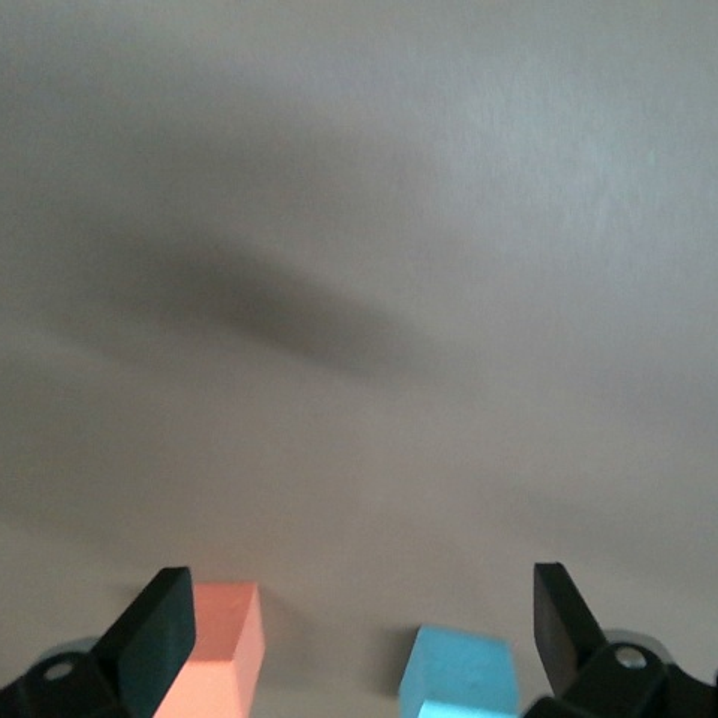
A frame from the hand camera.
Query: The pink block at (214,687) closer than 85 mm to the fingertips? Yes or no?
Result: No
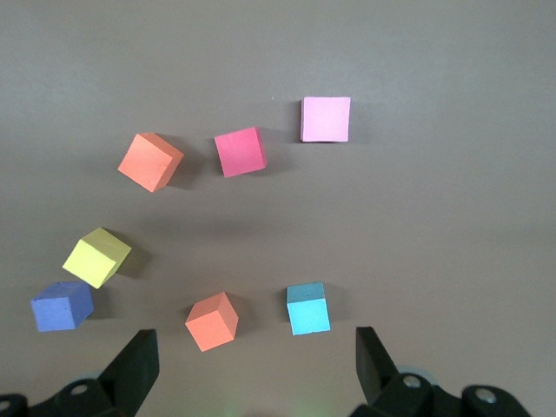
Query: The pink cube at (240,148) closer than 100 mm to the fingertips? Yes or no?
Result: No
